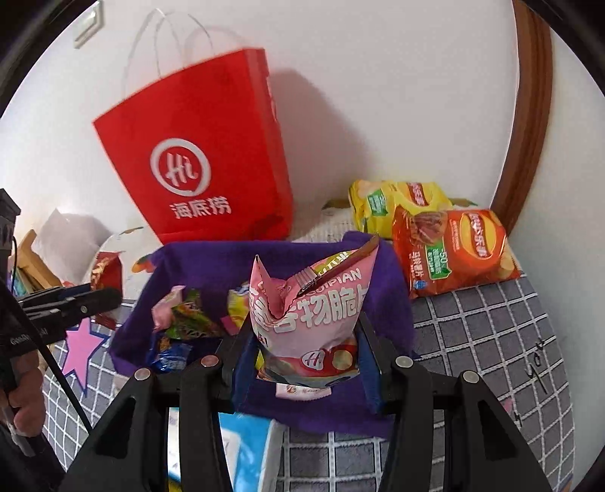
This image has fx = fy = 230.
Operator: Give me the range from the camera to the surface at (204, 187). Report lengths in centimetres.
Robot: 26 cm
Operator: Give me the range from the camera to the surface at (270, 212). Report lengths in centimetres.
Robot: 30 cm
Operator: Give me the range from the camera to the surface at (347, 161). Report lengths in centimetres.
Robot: 37 cm
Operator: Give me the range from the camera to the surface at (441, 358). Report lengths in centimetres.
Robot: 20 cm
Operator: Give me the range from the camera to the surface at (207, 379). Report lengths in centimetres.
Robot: 6 cm
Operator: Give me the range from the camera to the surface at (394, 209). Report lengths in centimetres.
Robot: 31 cm
